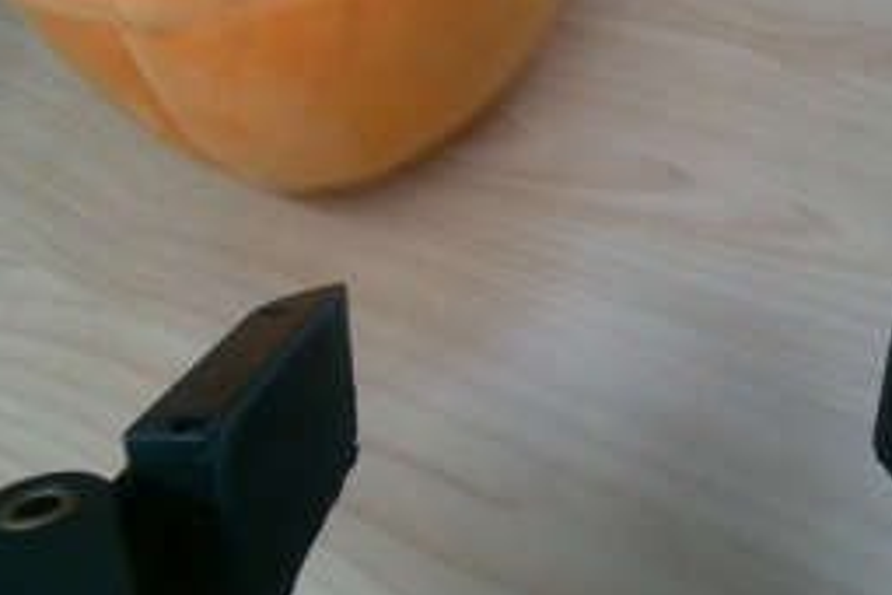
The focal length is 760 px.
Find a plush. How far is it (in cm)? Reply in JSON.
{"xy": [302, 19], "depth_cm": 13.8}
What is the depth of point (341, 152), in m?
0.167
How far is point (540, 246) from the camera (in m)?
0.195
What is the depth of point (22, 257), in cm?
21.3
